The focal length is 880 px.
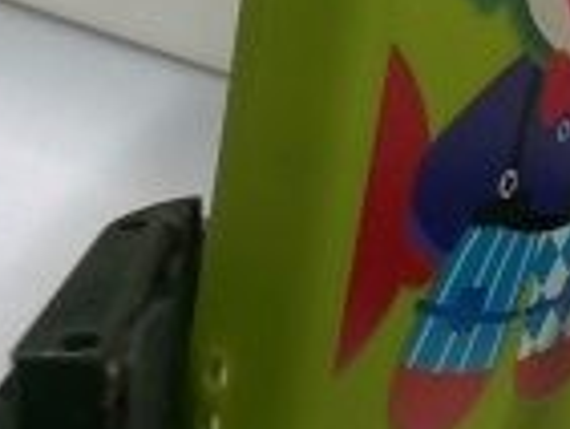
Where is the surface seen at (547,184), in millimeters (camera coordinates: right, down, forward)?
(30, -3, 99)

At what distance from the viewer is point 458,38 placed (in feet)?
0.269

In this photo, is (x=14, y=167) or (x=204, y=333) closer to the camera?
(x=204, y=333)

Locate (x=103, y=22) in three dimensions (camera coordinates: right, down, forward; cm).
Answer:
(-6.7, -7.1, 33.4)

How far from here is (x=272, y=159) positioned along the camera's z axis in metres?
0.079

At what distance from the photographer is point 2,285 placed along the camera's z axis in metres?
0.253

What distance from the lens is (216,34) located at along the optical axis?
1.032 ft

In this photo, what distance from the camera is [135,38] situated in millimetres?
332

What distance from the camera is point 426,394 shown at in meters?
0.094

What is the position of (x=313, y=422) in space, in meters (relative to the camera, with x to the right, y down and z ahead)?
(0.003, 0.020, 0.084)

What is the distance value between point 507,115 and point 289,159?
2.6 centimetres

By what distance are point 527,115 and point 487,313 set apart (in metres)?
0.023

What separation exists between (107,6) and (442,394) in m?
0.262

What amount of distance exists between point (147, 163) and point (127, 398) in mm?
223

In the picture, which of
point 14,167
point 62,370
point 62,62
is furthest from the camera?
point 62,62

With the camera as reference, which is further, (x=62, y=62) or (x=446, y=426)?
(x=62, y=62)

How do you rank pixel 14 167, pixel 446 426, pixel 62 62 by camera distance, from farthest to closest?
pixel 62 62, pixel 14 167, pixel 446 426

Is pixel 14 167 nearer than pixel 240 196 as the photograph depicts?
No

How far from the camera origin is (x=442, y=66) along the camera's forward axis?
0.082 meters

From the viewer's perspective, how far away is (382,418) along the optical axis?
0.297 feet

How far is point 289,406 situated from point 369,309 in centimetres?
1.2

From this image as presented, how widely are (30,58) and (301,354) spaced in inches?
10.75

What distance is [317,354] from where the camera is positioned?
8.2cm
